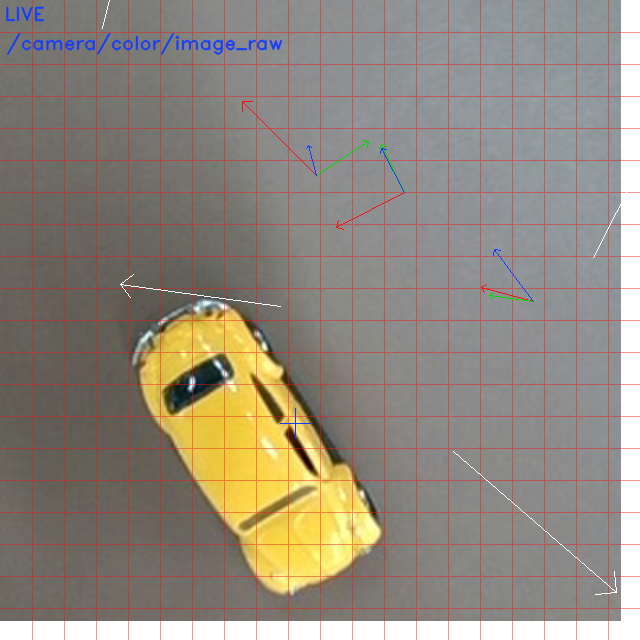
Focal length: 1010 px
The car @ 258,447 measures 0.04 m across.
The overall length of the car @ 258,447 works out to 0.11 m.
